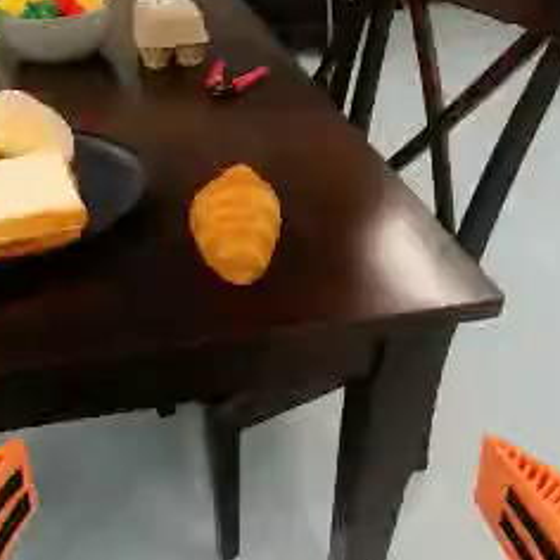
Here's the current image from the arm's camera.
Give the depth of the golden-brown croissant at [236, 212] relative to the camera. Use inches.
16.1 inches

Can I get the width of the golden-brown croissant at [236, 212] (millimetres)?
75 millimetres

